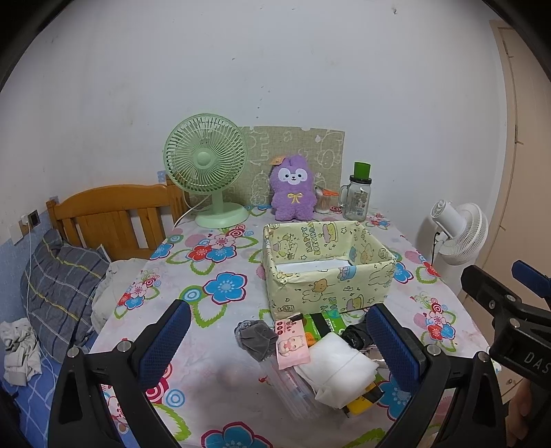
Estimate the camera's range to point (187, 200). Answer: Along the camera's viewing axis, point (187, 200) is 73.6 cm out.
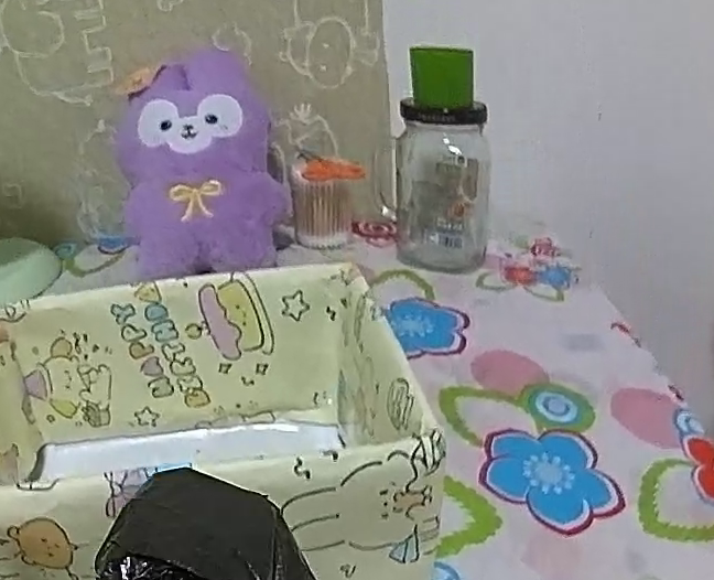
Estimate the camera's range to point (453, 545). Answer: Along the camera's viewing axis, point (453, 545) is 30.1 cm out.
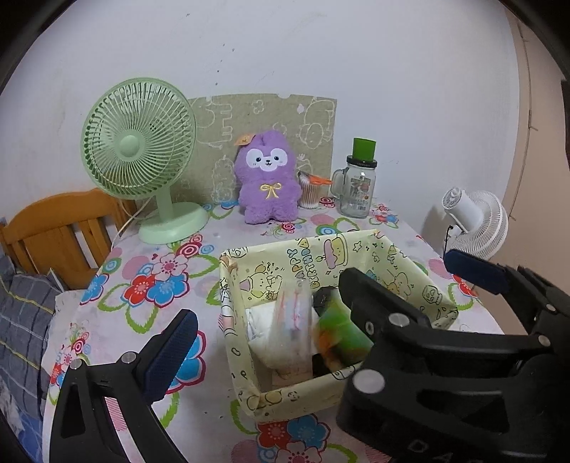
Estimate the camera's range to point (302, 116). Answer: Along the camera's viewing axis, point (302, 116) is 48.2 cm out.
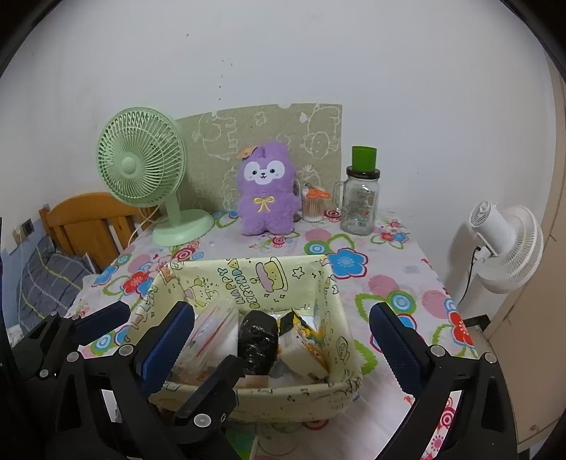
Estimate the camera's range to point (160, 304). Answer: Along the camera's viewing axis, point (160, 304) is 20.9 cm out.
